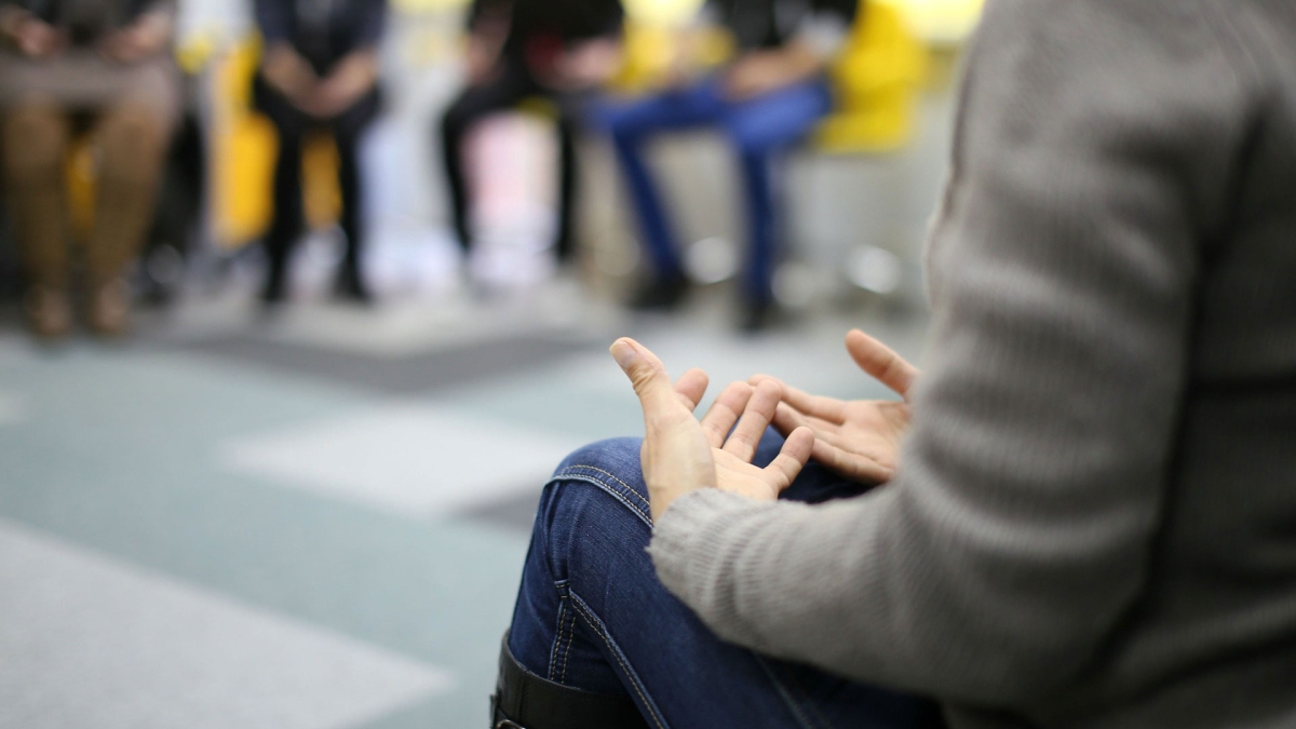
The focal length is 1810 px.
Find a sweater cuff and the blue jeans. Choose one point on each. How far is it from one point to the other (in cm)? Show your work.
Sweater cuff: at (691, 536), depth ≈ 161.4 cm
Blue jeans: at (652, 630), depth ≈ 166.9 cm
Difference across the image ≈ 9.8 cm
Depth difference = 166.9 - 161.4 = 5.5 cm
Straight-line distance = √(difference across the image² + depth difference²) = √(9.8² + 5.5²) = 11.2 cm
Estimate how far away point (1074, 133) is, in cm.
149.5
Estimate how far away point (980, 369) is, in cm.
150.7
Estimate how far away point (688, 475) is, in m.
1.65
